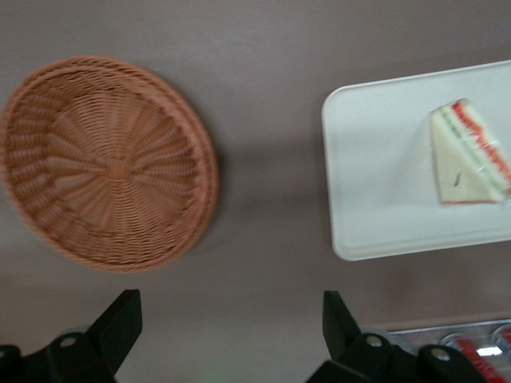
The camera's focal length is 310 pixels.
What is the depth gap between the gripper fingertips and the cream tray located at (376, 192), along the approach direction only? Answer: 12.1 inches.
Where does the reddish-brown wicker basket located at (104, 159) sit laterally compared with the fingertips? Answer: Left: 8.2 inches.
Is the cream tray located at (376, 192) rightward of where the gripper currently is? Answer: Yes.
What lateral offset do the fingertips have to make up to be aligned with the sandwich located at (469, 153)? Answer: Right: 10.9 inches.
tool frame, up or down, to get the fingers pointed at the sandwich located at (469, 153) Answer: Up.
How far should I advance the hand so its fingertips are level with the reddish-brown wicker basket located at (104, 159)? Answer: 11.7 inches.
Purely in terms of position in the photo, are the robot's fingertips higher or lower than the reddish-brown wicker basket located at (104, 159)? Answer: Lower.
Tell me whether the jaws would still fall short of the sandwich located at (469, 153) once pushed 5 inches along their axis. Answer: Yes.
